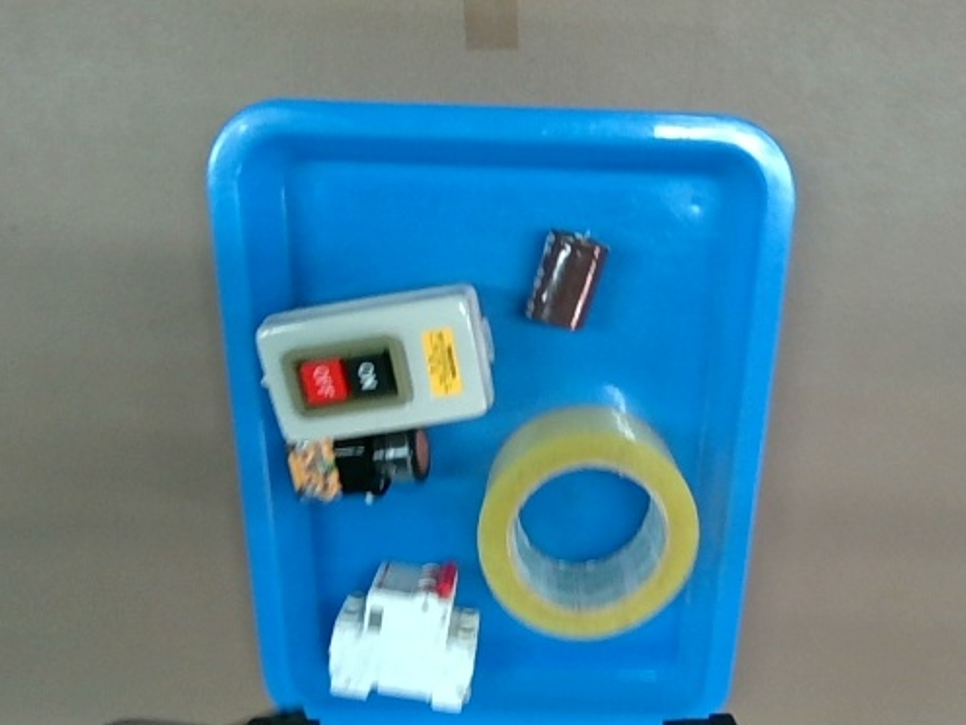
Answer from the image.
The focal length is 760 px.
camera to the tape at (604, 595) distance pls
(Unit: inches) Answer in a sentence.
The z-distance from the camera to the tape at (604, 595) is 16 in.
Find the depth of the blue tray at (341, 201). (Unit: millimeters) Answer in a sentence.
The z-distance from the camera to the blue tray at (341, 201) is 362 mm.
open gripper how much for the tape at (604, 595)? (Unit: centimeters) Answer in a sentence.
A grasp on the tape at (604, 595) requires a jaw opening of about 11 cm.
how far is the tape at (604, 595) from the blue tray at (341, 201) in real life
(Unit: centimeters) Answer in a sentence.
Measured in 3D, the distance from the blue tray at (341, 201) to the tape at (604, 595) is 24 cm.
